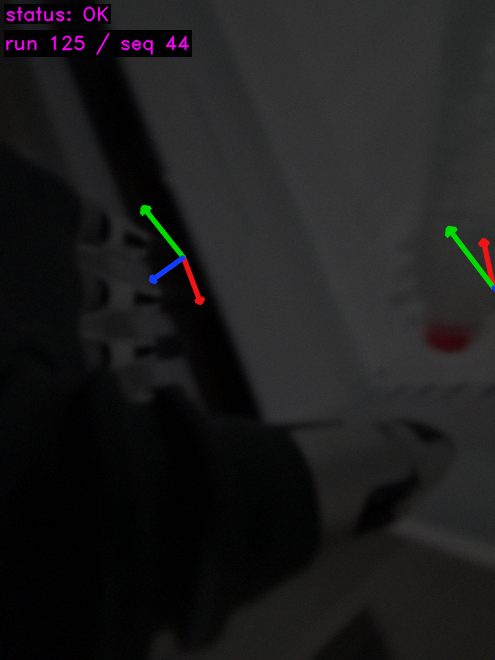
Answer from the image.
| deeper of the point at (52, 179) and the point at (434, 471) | The point at (434, 471) |
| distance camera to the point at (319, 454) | 7.1 cm |
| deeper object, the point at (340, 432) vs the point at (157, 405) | The point at (340, 432) |
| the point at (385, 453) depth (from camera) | 8.3 cm |
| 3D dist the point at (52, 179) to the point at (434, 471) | 12.0 cm |
